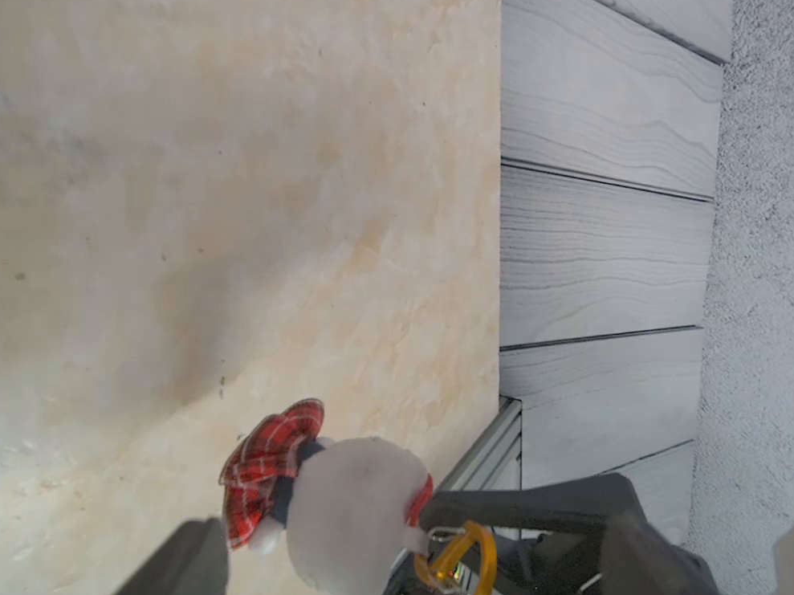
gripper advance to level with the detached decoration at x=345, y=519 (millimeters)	65
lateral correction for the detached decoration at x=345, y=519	left
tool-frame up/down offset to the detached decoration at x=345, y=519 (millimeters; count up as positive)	-85
